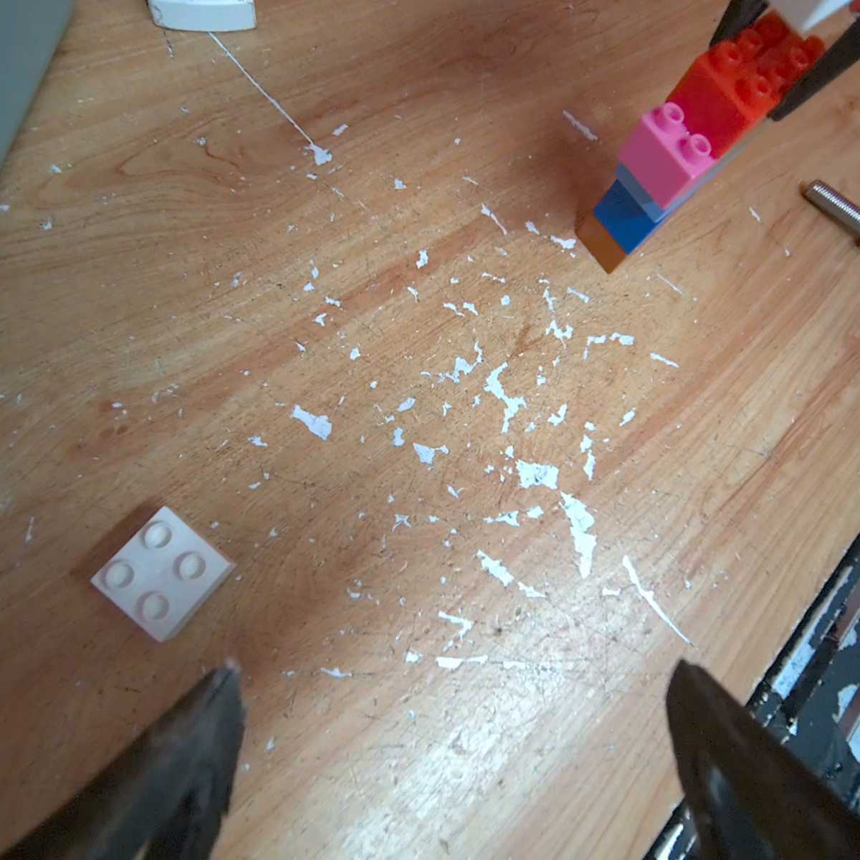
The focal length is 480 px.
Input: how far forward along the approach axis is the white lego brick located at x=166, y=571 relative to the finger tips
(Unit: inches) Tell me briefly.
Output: The white lego brick located at x=166, y=571 is 2.7 inches ahead.
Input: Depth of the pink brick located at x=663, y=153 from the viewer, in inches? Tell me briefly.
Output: I'd say 7.7 inches.
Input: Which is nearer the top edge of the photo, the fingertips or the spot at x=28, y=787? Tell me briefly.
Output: The fingertips are closer to the top edge than the spot at x=28, y=787.
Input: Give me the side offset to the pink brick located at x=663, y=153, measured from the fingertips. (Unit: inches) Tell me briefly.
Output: Roughly 3.4 inches right.
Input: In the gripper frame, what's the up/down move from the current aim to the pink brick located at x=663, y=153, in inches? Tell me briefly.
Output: I'd say 3.5 inches up.
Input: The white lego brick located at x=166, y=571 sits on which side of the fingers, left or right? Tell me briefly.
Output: It's left for the white lego brick located at x=166, y=571.
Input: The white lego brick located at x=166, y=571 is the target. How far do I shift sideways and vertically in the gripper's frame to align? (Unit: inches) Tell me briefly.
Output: Move the gripper 4.0 inches left and 1.4 inches down.
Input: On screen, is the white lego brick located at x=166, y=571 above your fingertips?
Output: Yes.
